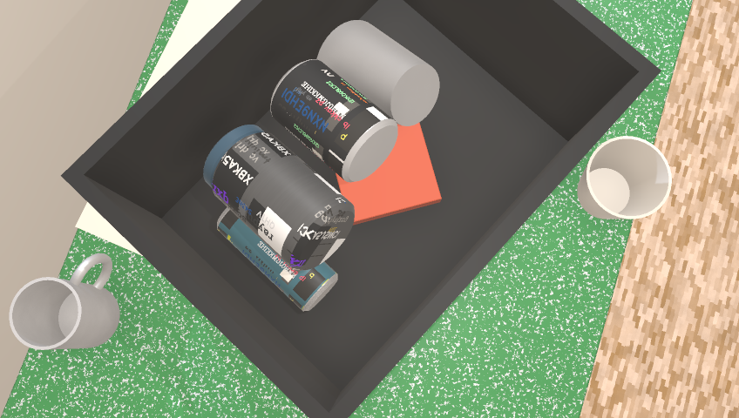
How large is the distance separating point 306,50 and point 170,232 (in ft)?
0.79

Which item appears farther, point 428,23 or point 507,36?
point 428,23

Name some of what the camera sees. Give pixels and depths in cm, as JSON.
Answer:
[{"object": "can", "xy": [334, 120], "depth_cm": 65.6}]

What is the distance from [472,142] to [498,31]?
0.440ft

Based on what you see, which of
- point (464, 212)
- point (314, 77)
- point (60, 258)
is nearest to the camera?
point (314, 77)

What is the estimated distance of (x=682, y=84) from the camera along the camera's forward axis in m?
1.75

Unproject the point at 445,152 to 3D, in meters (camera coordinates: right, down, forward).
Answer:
(0.086, -0.063, 0.805)

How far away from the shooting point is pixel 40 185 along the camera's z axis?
1.30 m

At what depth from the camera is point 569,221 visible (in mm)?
794

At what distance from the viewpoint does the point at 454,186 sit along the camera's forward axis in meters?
0.80

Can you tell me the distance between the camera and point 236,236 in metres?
0.74

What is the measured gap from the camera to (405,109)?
0.70 metres

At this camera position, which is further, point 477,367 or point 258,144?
point 477,367

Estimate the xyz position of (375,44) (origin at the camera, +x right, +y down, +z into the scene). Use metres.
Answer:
(0.006, -0.163, 0.708)

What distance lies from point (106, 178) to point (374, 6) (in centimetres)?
38.3

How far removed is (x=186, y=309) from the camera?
0.78 metres

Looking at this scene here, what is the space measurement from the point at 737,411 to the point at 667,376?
0.17 metres

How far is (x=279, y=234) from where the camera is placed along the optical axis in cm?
65.5
